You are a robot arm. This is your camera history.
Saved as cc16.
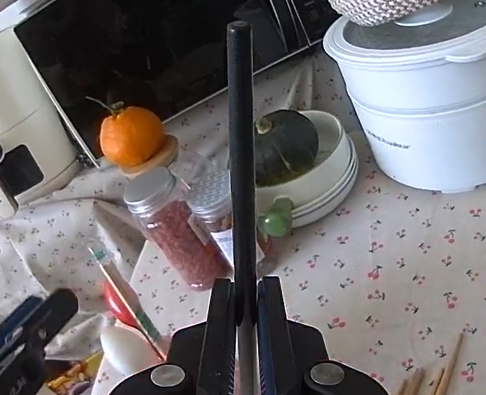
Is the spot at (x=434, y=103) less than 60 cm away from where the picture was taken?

Yes

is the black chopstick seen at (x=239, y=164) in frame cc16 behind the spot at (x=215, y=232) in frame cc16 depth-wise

No

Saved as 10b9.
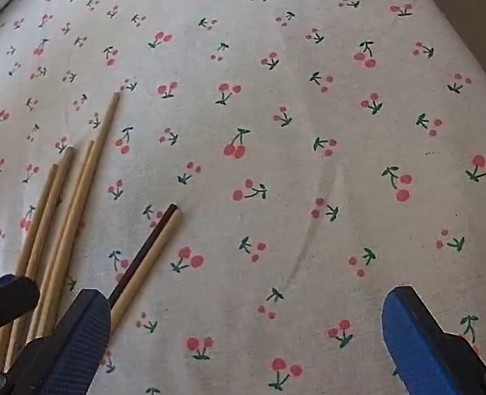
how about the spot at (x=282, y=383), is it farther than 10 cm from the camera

Yes

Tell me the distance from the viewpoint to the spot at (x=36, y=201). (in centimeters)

26.7

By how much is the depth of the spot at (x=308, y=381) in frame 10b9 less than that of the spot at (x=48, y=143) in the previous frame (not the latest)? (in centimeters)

50.0

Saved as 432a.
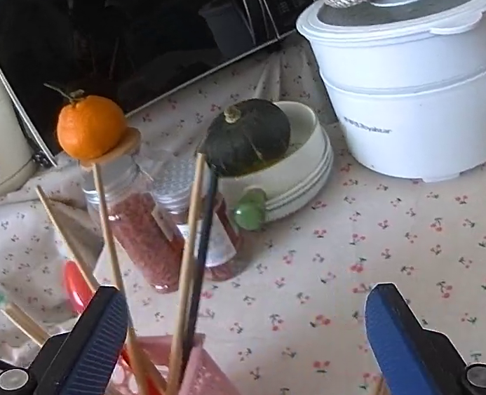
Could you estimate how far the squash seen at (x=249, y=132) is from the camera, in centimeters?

45.6

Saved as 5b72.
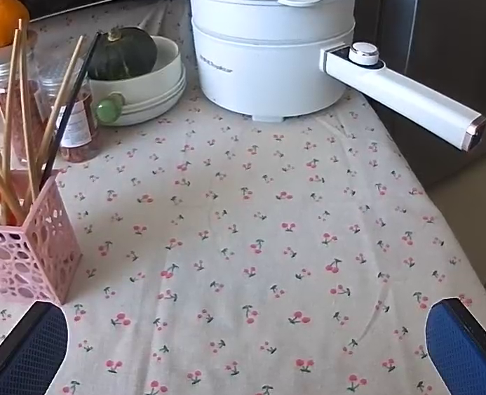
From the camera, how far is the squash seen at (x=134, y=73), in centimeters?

54.0

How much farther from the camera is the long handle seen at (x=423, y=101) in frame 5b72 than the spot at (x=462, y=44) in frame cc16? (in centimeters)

9.0

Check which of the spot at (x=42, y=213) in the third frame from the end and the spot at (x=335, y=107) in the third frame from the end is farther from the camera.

spot at (x=42, y=213) in the third frame from the end

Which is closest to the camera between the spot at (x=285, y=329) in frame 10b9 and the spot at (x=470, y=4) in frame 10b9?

spot at (x=285, y=329) in frame 10b9

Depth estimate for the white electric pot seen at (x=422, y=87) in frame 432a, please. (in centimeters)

35.7

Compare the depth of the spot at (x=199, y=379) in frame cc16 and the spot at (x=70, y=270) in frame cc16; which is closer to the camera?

spot at (x=199, y=379) in frame cc16

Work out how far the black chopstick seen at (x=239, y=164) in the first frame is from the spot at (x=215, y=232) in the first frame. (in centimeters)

33.7

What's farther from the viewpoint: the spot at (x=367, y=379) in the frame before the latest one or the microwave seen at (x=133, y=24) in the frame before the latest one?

microwave seen at (x=133, y=24) in the frame before the latest one

